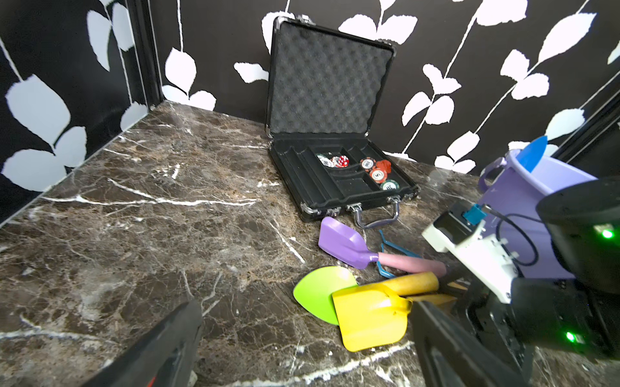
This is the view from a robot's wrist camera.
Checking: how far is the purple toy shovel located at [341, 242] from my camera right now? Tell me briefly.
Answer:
That's 348 mm.
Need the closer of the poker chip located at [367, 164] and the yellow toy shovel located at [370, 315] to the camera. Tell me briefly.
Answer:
Looks like the yellow toy shovel.
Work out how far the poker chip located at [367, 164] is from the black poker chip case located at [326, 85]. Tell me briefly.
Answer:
Estimated: 197 mm.
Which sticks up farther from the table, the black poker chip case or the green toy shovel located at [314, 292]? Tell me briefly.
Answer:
The black poker chip case is taller.
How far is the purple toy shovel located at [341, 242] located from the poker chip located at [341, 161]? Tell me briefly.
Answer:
It's about 211 mm.
